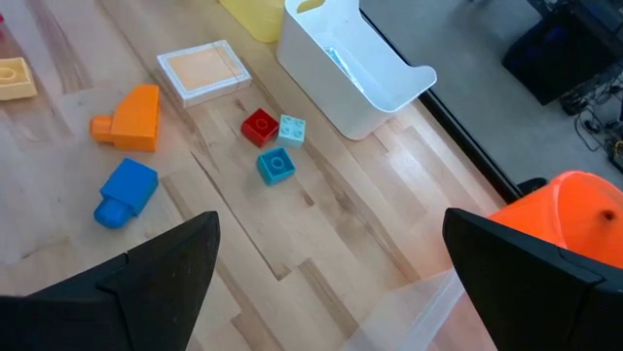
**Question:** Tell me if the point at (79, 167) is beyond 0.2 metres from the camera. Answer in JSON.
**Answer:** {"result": true}

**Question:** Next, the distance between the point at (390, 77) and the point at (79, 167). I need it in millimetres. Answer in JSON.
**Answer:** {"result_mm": 406}

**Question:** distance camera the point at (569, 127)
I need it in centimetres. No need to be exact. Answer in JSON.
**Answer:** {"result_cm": 234}

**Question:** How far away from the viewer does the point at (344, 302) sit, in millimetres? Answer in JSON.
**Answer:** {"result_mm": 335}

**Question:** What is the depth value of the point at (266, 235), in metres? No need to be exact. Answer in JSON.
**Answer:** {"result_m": 0.34}

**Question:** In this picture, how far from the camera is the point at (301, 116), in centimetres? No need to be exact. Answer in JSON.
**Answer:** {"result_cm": 42}

